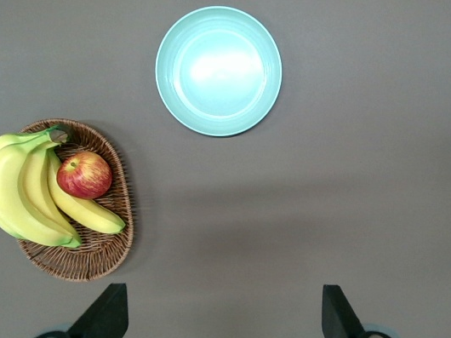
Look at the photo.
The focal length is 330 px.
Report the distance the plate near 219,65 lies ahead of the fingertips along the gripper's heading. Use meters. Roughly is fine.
Around 0.39 m forward.
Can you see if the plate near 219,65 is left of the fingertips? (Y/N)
Y
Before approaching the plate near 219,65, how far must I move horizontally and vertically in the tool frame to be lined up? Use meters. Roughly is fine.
Shift 0.04 m left and 0.19 m up.
